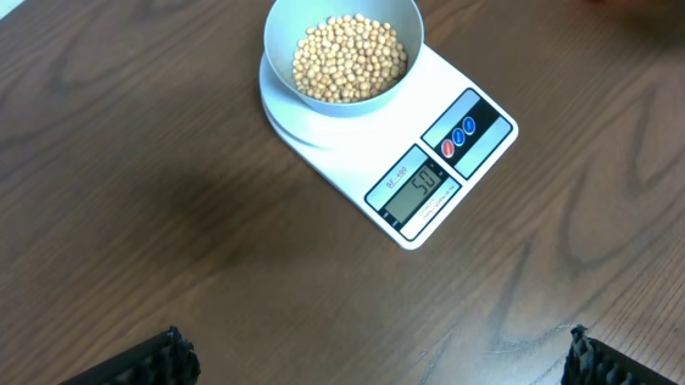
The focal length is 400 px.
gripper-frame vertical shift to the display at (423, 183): 4.9 centimetres down.
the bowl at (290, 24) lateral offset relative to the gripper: 7.4 centimetres to the left.
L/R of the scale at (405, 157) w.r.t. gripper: Right.
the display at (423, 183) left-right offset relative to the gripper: 3.6 centimetres to the right.
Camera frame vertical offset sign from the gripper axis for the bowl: Up.
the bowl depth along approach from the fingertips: 28.7 centimetres.
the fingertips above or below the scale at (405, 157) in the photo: Below.
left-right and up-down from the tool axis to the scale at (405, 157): 2.0 centimetres to the right and 3.0 centimetres down.
